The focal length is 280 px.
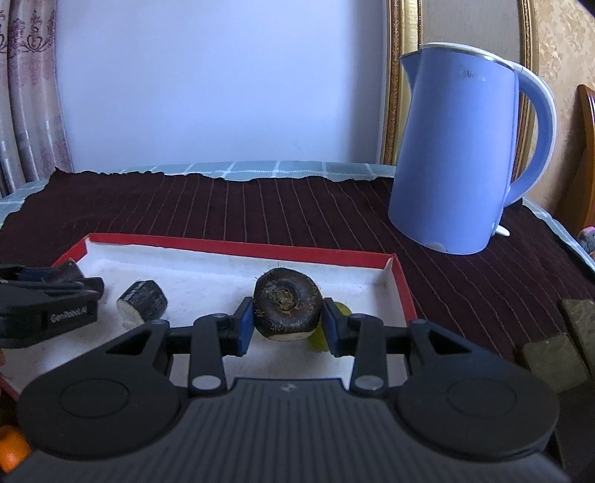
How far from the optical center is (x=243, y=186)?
0.42 metres

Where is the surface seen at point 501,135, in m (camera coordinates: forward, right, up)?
(0.216, 0.228, 0.109)

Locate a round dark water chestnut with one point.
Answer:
[287,303]

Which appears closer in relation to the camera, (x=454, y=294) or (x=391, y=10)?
(x=454, y=294)

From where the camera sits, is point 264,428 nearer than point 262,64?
Yes

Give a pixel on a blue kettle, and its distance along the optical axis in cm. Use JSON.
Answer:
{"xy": [457, 156], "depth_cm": 23.9}

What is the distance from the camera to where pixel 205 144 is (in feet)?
2.56

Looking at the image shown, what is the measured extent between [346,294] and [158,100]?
0.82 m

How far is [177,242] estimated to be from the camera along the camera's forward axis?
0.793ft

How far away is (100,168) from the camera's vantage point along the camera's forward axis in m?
0.89

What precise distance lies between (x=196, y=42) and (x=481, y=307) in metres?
0.86

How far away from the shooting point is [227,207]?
36.7 cm

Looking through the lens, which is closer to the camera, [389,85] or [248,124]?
[389,85]

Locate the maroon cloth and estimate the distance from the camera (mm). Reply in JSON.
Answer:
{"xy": [260, 208], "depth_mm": 362}

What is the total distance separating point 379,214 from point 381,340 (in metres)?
0.30

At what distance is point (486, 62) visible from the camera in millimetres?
180

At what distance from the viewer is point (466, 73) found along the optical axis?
0.20 metres

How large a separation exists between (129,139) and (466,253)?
3.259ft

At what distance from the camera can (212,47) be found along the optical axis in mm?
618

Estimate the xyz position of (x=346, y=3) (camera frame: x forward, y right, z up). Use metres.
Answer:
(0.499, 0.145, 0.587)
